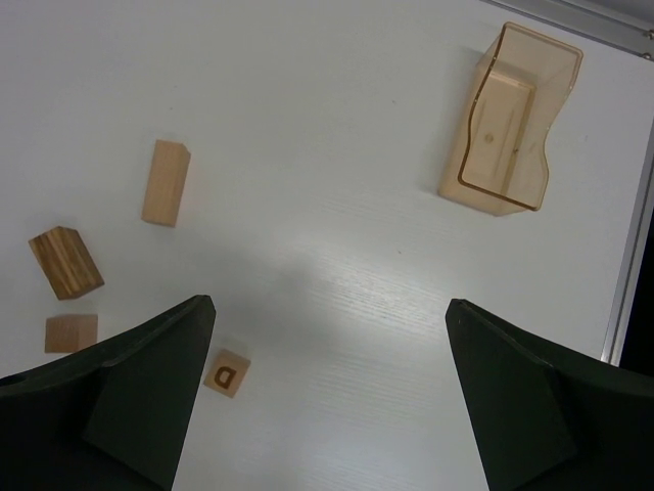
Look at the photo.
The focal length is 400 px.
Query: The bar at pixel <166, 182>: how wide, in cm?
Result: 3.2 cm.
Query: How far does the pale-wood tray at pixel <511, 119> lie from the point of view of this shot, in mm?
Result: 420 mm.
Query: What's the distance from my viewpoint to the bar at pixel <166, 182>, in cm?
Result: 36.0 cm.
